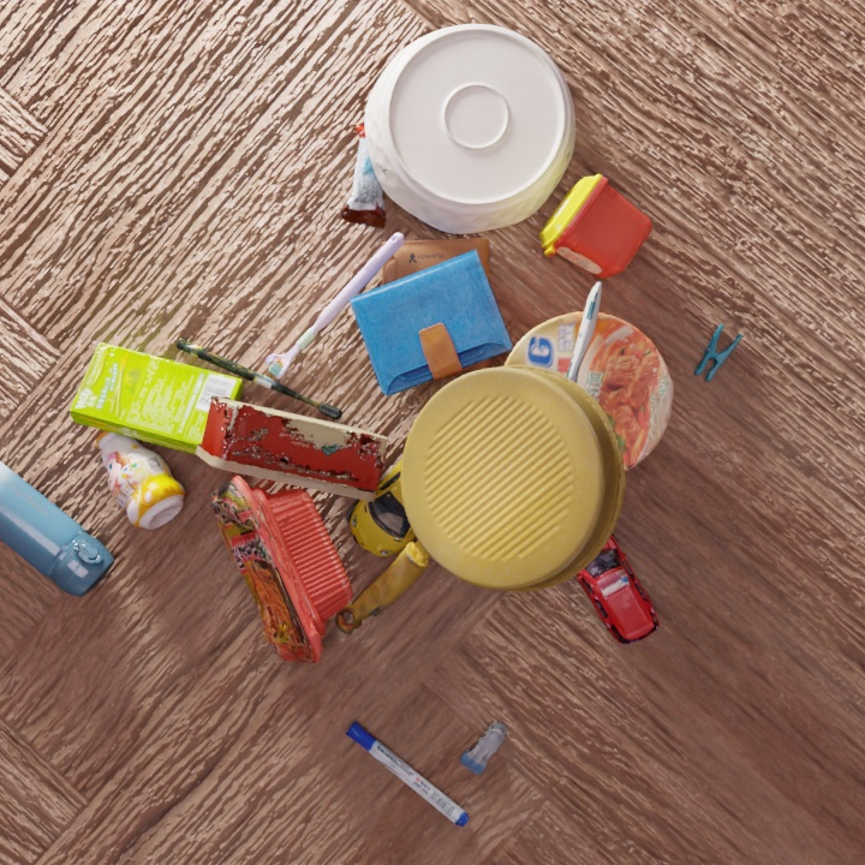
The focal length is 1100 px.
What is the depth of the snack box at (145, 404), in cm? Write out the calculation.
Edges: (90, 361), (238, 399)
Actual size ≈ 15.4 cm
Apparent size = sqrt((238 - 90)^2 + (399 - 361)^2) = 153 px
Depth = focal length * actual size / apparent size = 1100 * 15.4 / 153 = 110.7 cm
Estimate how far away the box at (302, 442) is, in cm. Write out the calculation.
Edges: (204, 428), (384, 469)
Actual size ≈ 17.5 cm
Apparent size = sqrt((384 - 204)^2 + (469 - 428)^2) = 185 px
Depth = focal length * actual size / apparent size = 1100 * 17.5 / 185 = 104.1 cm
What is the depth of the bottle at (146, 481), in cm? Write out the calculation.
Edges: (108, 432), (164, 525)
Actual size ≈ 11.0 cm
Apparent size = sqrt((164 - 108)^2 + (525 - 432)^2) = 109 px
Depth = focal length * actual size / apparent size = 1100 * 11.0 / 109 = 111.0 cm
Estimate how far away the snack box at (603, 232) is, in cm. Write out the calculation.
Edges: (604, 176), (546, 255)
Actual size ≈ 9.2 cm
Apparent size = sqrt((604 - 546)^2 + (255 - 176)^2) = 98 px
Depth = focal length * actual size / apparent size = 1100 * 9.2 / 98 = 103.3 cm
